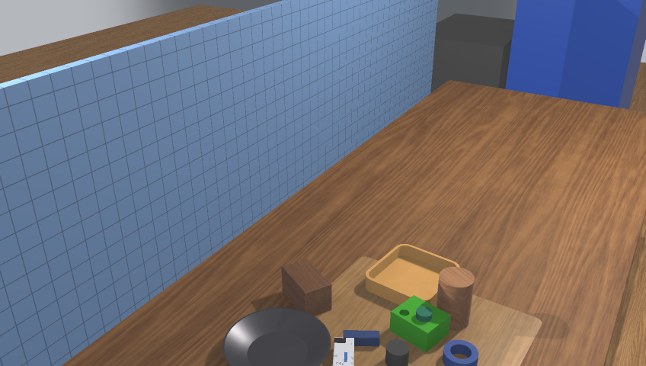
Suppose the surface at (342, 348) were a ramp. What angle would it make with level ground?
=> Approximately 0°
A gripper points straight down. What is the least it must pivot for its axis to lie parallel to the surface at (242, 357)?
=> Approximately 63°
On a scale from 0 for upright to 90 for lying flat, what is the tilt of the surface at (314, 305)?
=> Approximately 0°
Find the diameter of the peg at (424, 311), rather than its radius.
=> Approximately 1 in
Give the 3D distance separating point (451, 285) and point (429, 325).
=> Approximately 3 in
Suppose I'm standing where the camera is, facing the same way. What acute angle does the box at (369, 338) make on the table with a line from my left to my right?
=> Approximately 2°
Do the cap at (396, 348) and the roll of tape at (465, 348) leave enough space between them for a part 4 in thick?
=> No
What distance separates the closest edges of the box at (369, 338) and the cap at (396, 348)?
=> Approximately 1 in
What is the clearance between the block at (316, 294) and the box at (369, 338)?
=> Approximately 3 in
